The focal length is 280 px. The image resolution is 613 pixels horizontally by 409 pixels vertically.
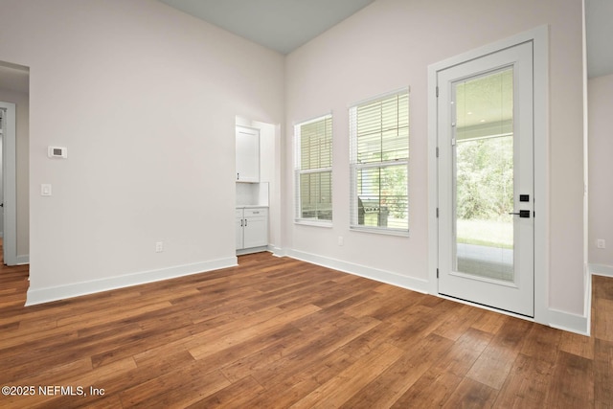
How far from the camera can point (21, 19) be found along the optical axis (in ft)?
9.25

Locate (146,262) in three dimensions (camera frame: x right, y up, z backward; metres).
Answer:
(-2.06, -0.75, -3.59)

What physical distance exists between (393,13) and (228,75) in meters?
2.48

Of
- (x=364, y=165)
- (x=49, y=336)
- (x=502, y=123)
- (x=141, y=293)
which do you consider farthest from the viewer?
(x=364, y=165)

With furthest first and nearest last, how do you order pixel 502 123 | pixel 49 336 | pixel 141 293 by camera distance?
pixel 141 293, pixel 502 123, pixel 49 336

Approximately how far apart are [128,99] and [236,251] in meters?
2.72

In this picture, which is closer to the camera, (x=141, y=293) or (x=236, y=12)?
(x=141, y=293)

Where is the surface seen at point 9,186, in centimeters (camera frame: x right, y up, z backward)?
(-490, 30, -461)

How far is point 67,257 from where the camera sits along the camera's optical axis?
307 centimetres

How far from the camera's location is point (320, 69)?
442 cm

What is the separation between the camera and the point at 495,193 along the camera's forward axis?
8.67 feet

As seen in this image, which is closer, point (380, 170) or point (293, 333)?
point (293, 333)

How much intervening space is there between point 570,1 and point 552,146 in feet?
3.72

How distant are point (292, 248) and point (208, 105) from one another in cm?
270

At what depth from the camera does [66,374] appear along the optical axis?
1.72 meters

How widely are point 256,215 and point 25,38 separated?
3.73 metres

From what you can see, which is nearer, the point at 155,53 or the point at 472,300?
the point at 472,300

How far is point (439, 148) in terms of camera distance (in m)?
2.99

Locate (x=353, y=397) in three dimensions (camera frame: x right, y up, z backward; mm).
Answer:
(258, -1046, -1520)

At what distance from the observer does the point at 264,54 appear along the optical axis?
4.80 metres

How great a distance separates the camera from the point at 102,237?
3281 mm

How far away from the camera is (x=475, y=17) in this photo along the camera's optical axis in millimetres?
2748

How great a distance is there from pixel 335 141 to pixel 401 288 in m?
2.25
